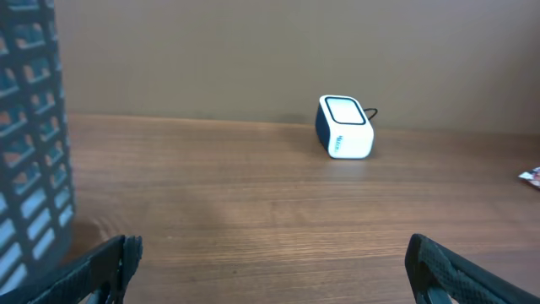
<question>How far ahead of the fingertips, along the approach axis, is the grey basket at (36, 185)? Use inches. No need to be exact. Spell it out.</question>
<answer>four inches</answer>
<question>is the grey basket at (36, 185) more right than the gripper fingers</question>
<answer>no</answer>
